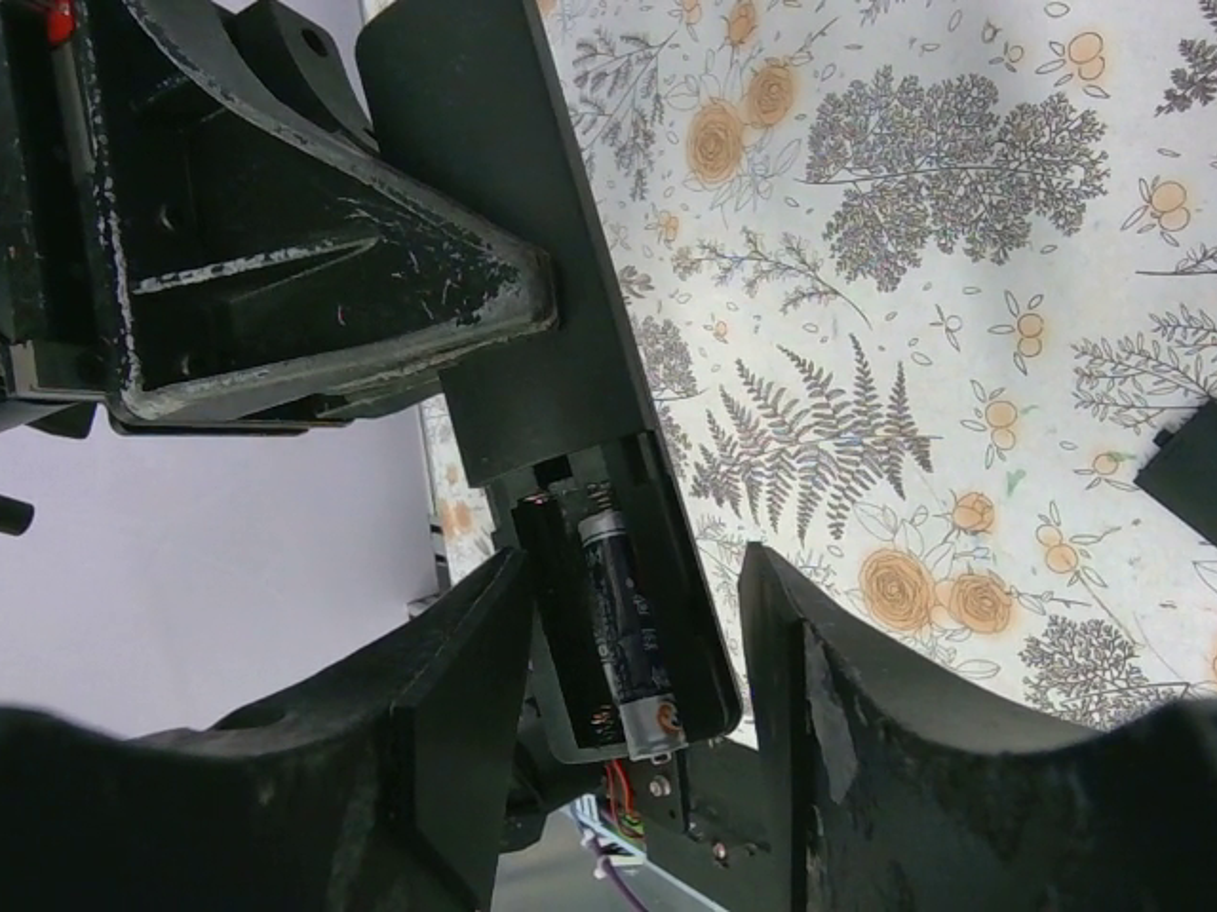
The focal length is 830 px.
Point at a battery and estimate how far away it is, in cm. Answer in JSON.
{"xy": [624, 622], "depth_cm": 14.5}
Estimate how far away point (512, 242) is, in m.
0.141
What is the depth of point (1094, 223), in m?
0.290
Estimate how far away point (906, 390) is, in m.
0.360
